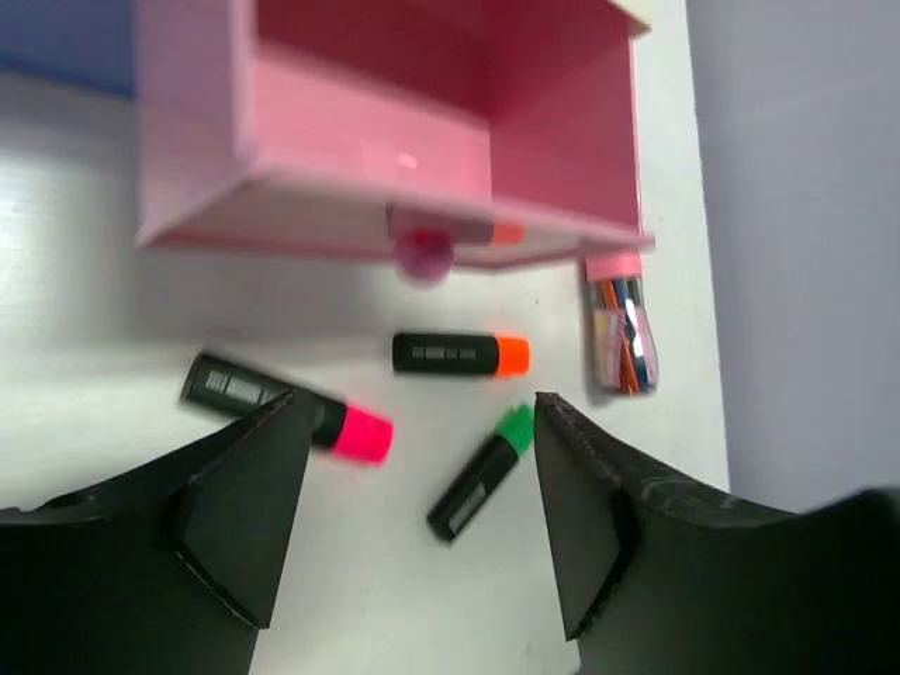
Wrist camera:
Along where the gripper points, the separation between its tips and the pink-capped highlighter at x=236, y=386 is 5.3cm.
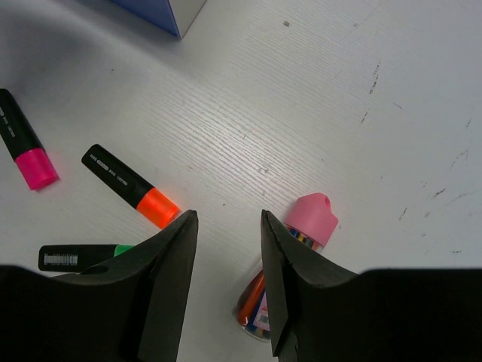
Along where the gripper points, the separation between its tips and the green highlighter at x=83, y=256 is 3.7cm.
